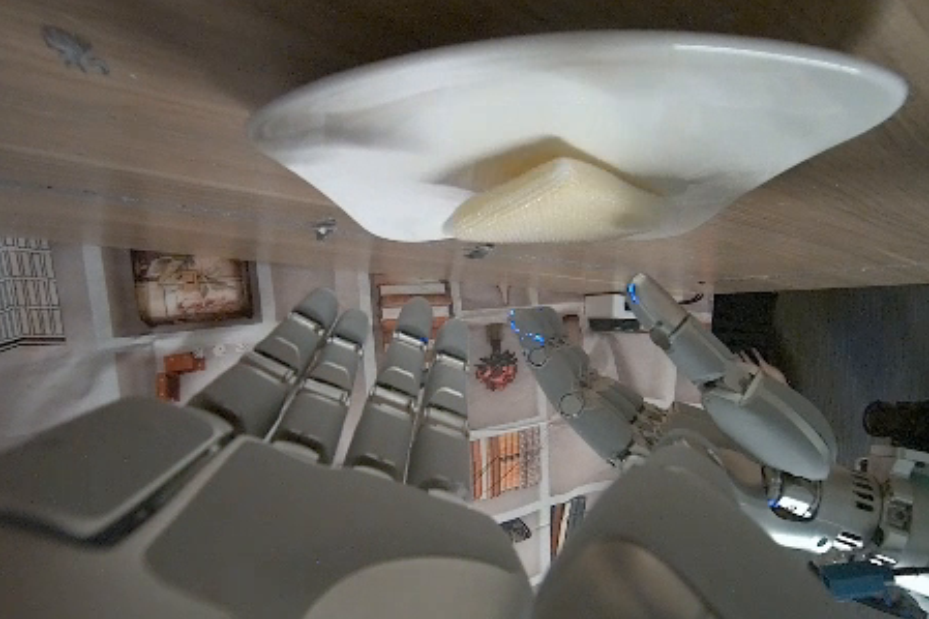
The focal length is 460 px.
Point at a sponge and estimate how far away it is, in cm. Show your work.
Pixel: (555, 197)
Endpoints: (463, 202), (658, 197)
Size in the image = sqrt((658 - 463)^2 + (202 - 197)^2) = 195 px
Physical size: about 9.4 cm
Distance from the camera = focal length * physical size / size in the image = 460 * 9.4 / 195 = 22.2 cm
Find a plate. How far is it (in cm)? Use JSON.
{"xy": [586, 85], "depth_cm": 13.7}
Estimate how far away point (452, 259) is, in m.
0.57
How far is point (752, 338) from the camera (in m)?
1.63
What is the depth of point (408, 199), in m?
0.25
